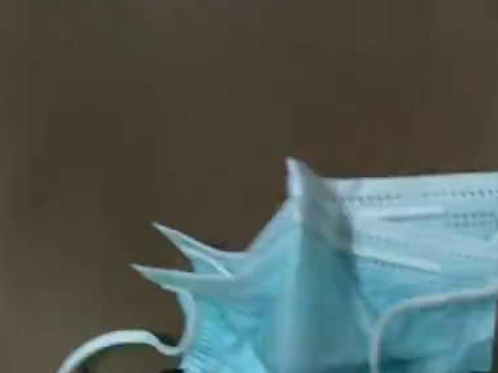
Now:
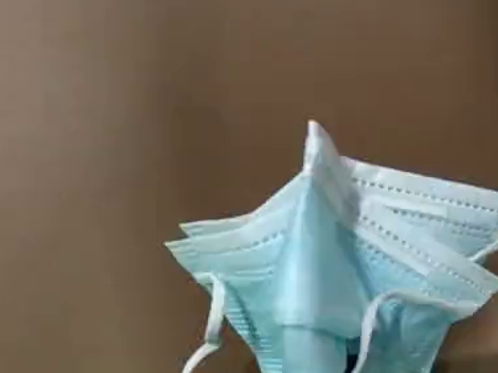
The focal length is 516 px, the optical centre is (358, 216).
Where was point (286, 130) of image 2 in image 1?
[240, 46]
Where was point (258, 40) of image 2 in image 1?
out of view
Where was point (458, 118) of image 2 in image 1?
[467, 0]
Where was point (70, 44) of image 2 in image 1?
out of view
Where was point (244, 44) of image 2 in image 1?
out of view
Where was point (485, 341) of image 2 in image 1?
out of view
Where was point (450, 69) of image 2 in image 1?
out of view
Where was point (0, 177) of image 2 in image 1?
out of view
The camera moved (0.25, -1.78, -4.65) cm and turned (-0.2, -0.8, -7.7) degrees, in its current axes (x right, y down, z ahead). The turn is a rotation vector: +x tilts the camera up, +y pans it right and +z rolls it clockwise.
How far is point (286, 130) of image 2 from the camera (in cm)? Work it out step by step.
In image 1: (240, 46)
Lens distortion: small
Without the rotation = (240, 46) rotated by (0.2, 0.8, 7.7) degrees = (271, 31)
Disparity in y = 31 - 130 = -99 px
Pixels from centre = 31 - 216 = -185 px
Depth = (focal length · move down - pixels from centre · move ahead) / disparity = (516 · (-1.78) - (-185) · (-4.65)) / (-99) = (-918.48 - 860.25) / (-99) = -1778.73 / (-99) = 18.0 cm
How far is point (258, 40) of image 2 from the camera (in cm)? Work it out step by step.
In image 1: out of view, so can't triangulate
Estimated depth ≈ 16.6 cm
